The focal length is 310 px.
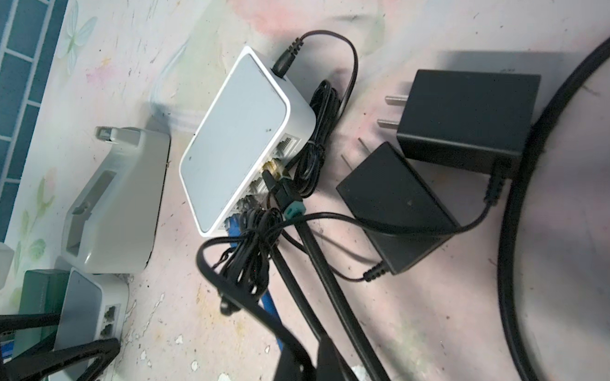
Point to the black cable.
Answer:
[310,250]

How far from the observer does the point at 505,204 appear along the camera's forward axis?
14.2 cm

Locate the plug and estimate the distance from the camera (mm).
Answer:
(273,185), 169 mm

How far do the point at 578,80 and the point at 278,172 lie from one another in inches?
5.61

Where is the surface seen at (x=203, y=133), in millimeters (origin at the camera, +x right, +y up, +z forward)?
(-71, 38, 218)

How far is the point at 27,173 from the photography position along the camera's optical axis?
0.468 meters

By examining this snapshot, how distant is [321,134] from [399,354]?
0.382ft

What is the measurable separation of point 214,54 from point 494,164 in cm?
23.2

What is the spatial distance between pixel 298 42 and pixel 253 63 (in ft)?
0.101

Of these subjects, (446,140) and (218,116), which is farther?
(218,116)

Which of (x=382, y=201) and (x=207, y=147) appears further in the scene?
(x=207, y=147)

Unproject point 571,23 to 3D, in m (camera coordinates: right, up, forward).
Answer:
(0.119, 0.070, 0.136)

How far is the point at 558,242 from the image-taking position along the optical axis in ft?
0.430

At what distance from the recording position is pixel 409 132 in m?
0.138

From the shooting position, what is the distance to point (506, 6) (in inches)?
5.90

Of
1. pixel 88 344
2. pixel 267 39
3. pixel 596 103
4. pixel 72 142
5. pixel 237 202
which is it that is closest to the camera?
pixel 596 103

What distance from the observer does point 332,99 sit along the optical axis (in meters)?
0.184

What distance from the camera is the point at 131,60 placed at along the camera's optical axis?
344 mm

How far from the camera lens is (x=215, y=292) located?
0.231 m
